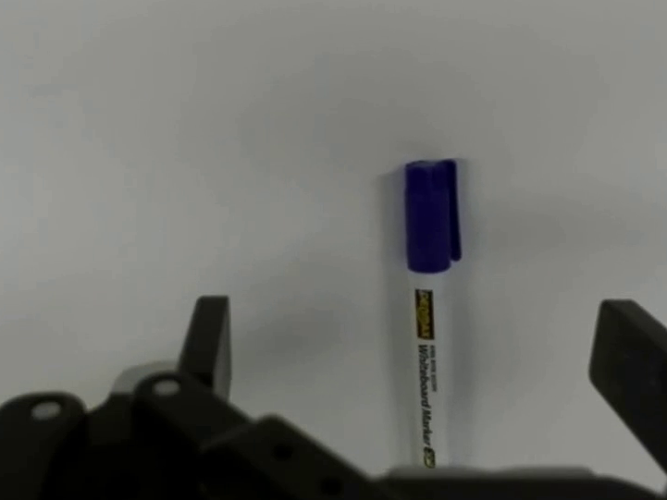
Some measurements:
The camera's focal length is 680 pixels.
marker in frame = True.
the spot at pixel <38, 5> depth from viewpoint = 21.4 centimetres.
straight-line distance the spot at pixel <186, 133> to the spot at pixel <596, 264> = 15.8 centimetres.
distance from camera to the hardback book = No hardback book in view.
